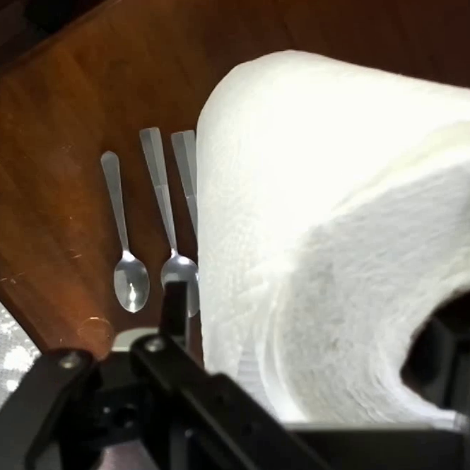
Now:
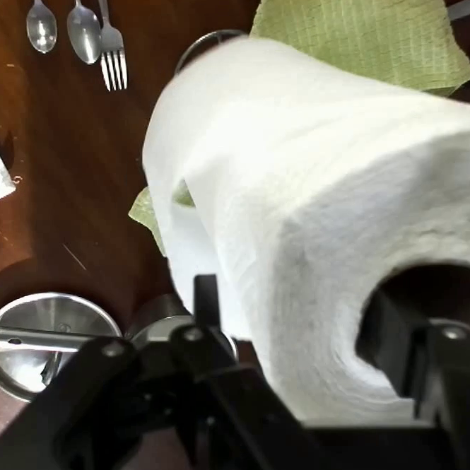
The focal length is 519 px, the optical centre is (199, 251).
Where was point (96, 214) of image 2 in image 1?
hidden
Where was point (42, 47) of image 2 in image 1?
[132, 306]
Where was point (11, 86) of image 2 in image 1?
[95, 339]
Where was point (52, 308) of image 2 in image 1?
out of view
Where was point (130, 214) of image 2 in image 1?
hidden
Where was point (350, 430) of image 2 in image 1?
on the gripper
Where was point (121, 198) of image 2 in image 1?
hidden
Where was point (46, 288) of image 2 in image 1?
out of view
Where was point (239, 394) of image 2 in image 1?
on the gripper
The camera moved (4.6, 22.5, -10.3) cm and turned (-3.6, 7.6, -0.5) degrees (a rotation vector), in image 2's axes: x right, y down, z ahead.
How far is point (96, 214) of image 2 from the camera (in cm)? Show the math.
In image 1: hidden, so can't triangulate
Estimated depth ~ 63.3 cm
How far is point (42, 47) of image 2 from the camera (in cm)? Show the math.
In image 1: (132, 306)
Lens distortion: small
Corrected for the turn = (132, 306) rotated by (3.6, -7.6, 0.5) degrees = (60, 273)
Parallax in y = 273 - 47 = 226 px
Pixels from centre = 273 - 251 = 22 px
Depth = (focal length * move down - pixels from centre * move ahead) / parallax = (519 * 22.5 - 22 * (-10.3)) / 226 = (11677.5 - (-226.6)) / 226 = 11904.1 / 226 = 52.7 cm
